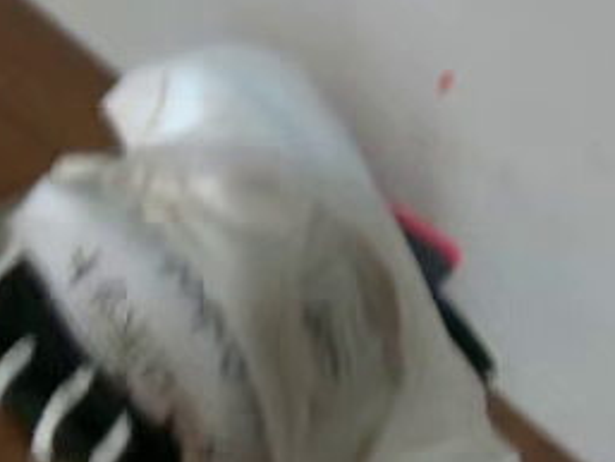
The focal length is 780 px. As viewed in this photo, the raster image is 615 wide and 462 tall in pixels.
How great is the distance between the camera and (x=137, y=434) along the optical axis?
1.082 ft

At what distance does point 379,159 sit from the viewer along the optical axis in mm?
466

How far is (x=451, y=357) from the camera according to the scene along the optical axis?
33.6 cm

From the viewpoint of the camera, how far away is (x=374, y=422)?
0.995 ft

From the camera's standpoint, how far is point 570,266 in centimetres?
42.8

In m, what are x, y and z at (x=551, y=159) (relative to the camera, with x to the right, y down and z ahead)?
(0.127, -0.037, 0.399)

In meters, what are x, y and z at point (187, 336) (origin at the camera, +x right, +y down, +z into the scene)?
(-0.041, 0.037, 0.272)

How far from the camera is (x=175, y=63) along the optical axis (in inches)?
13.30

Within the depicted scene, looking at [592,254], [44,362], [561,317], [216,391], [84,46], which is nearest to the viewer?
[216,391]

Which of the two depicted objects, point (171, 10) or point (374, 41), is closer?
point (374, 41)

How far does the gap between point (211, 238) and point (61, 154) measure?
0.809ft

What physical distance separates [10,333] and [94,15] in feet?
0.867

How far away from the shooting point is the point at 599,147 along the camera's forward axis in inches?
14.93

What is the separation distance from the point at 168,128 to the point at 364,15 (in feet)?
0.497

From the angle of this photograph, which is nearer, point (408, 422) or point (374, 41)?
point (408, 422)

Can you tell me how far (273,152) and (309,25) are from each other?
0.147 metres

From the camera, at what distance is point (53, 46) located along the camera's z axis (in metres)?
0.546

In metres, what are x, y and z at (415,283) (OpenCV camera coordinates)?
(0.046, 0.023, 0.329)

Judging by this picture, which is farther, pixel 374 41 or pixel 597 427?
pixel 597 427

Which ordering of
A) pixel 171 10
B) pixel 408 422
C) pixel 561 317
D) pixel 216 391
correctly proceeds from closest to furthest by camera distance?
pixel 216 391, pixel 408 422, pixel 561 317, pixel 171 10

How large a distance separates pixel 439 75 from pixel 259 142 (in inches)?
5.32

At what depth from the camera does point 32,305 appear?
0.339 meters

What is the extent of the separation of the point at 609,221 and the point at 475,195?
0.251ft
